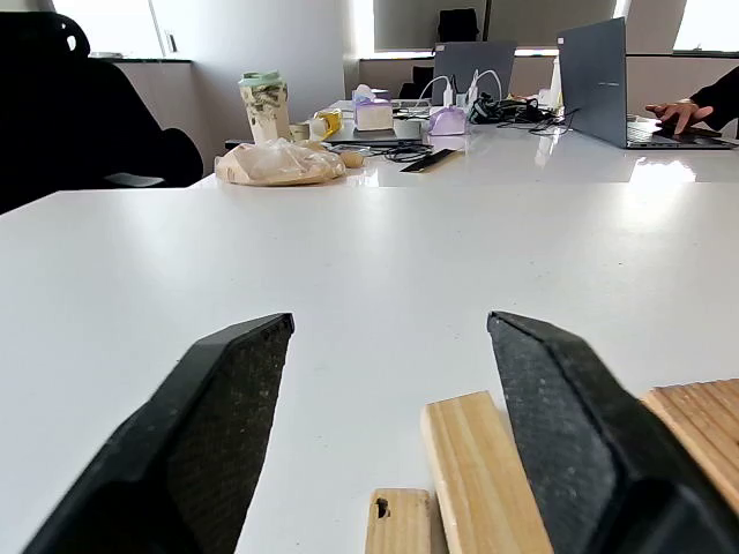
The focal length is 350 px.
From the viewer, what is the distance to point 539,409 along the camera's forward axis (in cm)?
7.0

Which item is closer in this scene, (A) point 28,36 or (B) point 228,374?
(B) point 228,374

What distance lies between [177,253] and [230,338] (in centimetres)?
34.9

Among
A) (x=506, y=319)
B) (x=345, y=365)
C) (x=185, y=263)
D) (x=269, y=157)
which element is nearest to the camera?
(x=506, y=319)

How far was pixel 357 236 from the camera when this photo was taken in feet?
1.317

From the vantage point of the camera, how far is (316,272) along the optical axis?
1.072 feet

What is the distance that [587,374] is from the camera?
0.062m

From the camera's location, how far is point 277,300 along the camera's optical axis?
0.938ft

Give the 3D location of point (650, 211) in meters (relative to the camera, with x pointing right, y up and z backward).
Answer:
(0.335, 0.107, -0.431)

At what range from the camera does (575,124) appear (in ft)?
3.153

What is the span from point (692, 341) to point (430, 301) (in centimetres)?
17.5

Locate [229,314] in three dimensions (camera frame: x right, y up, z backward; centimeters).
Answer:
(-11.6, -1.2, -27.0)

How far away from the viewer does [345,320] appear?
26.1 centimetres

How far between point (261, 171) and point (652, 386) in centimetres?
56.4

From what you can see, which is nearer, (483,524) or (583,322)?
(483,524)

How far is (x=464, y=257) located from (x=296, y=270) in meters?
0.165

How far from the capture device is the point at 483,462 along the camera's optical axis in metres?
0.138

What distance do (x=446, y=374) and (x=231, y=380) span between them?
162mm

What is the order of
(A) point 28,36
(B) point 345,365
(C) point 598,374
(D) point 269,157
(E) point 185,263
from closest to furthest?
1. (C) point 598,374
2. (B) point 345,365
3. (E) point 185,263
4. (D) point 269,157
5. (A) point 28,36

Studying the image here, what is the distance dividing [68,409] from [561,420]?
9.70 inches

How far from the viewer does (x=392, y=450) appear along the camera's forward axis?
0.556ft

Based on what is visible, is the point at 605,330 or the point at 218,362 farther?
the point at 605,330

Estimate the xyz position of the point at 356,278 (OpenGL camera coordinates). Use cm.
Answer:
(-2.0, 1.8, -31.4)
